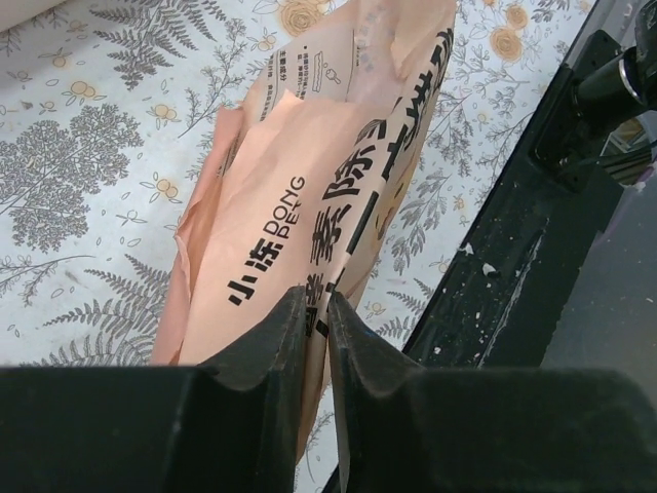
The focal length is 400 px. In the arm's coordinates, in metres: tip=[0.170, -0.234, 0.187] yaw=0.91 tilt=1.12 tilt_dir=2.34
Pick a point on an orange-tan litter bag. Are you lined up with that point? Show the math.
Orange-tan litter bag: pixel (309, 168)
Going straight down, the gripper lands at: (316, 298)
Error right in the picture ≈ 0.000 m
Error up in the picture ≈ 0.060 m
Picture right, in the arm's axes = (cos(yaw), sin(yaw)) = (cos(0.91), sin(0.91)) = (0.614, 0.790)
Picture up, in the arm's axes = (-sin(yaw), cos(yaw)) = (-0.790, 0.614)
Move = error right × picture right + error up × picture up = 0.000 × (0.614, 0.790) + 0.060 × (-0.790, 0.614) = (-0.047, 0.037) m
Goal = tip + move = (0.170, -0.234) + (-0.047, 0.037) = (0.123, -0.197) m
Distance to move = √((-0.047)² + 0.037²) = 0.060 m
Lined up (within 0.02 m)? 0.060 ≥ 0.02, so no
